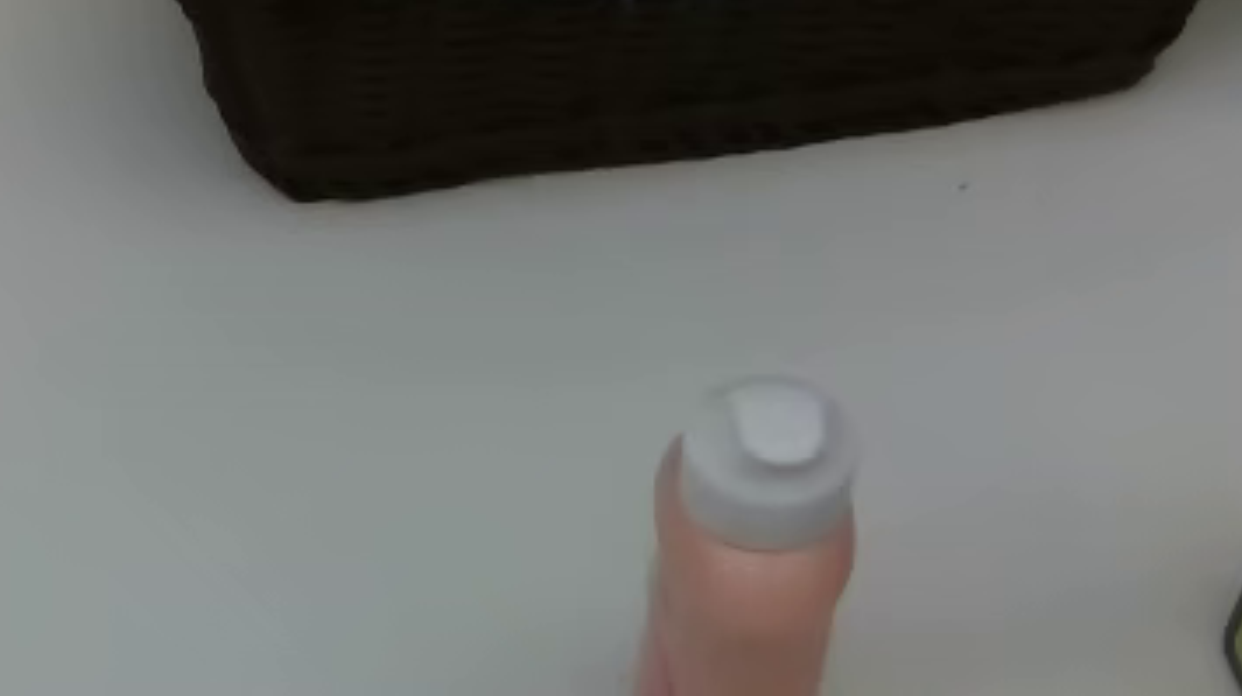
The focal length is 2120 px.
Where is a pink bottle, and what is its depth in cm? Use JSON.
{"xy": [750, 645], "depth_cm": 35.7}
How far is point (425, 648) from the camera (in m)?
0.465
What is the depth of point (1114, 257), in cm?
53.8
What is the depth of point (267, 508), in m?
0.495
